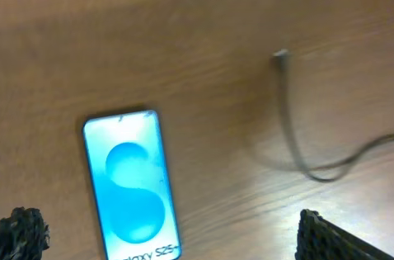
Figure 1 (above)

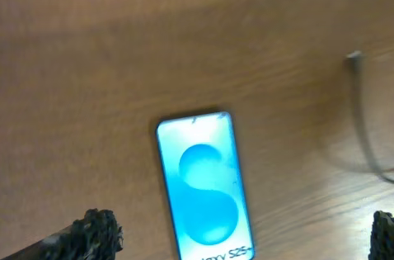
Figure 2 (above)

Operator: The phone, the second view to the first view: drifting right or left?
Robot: left
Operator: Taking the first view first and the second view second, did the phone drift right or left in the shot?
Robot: right
